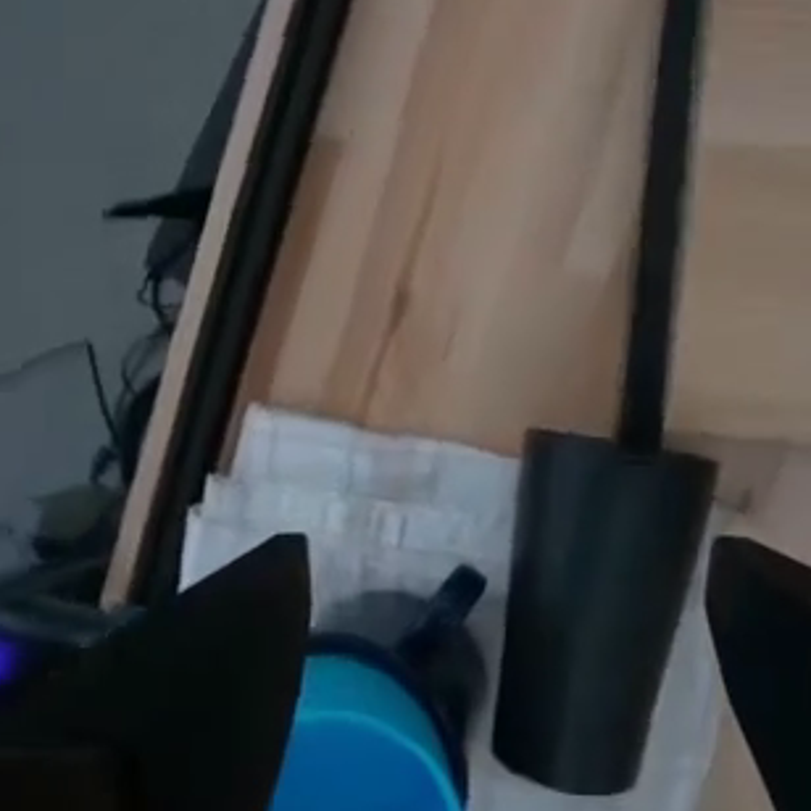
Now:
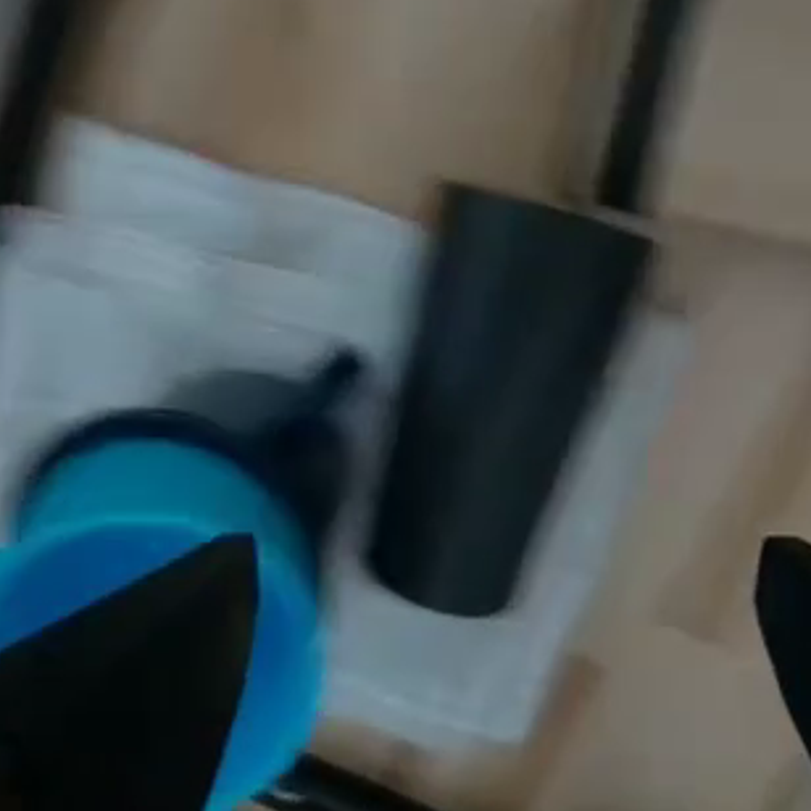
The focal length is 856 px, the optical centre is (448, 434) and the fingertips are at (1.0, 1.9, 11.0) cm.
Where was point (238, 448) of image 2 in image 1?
[383, 658]
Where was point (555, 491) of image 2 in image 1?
[662, 682]
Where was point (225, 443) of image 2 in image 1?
[372, 654]
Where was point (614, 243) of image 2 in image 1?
[678, 465]
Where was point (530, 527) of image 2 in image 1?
[644, 715]
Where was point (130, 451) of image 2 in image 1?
[304, 665]
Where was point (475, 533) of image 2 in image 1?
[588, 719]
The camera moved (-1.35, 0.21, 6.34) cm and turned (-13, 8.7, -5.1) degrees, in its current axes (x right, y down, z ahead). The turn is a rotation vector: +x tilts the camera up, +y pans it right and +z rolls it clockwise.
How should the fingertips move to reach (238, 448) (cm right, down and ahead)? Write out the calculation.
Match in image 1: (383, 658)
Lens distortion: small
With the camera's turn undone = (383, 658) rotated by (13, -8.7, 5.1) degrees = (242, 449)
Parallax in x = 242 - 238 = 4 px, too small to triangulate
Estimated depth ~ 26.0 cm
Right of the camera = (x - centre x) * depth / focal length = (238 - 448) * 26.0 / 856 = -6.4 cm
Down from the camera = (y - centre y) * depth / focal length = (448 - 434) * 26.0 / 856 = 0.4 cm
From the fingertips = (right, down, depth) - fingertips = (-6.4, 0.4, 26.0) - (1.0, 1.9, 11.0) = (-7.4, -1.5, 15.0) cm
Between the fingers? no
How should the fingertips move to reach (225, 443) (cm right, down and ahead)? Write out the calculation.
Match in image 1: (372, 654)
Lens distortion: small
With the camera's turn undone = (372, 654) rotated by (13, -8.7, 5.1) degrees = (231, 445)
Parallax in x = 231 - 225 = 6 px, too small to triangulate
Estimated depth ~ 25.9 cm
Right of the camera = (x - centre x) * depth / focal length = (225 - 448) * 25.9 / 856 = -6.7 cm
Down from the camera = (y - centre y) * depth / focal length = (443 - 434) * 25.9 / 856 = 0.3 cm
From the fingertips = (right, down, depth) - fingertips = (-6.7, 0.3, 25.9) - (1.0, 1.9, 11.0) = (-7.7, -1.6, 14.9) cm
Between the fingers? no
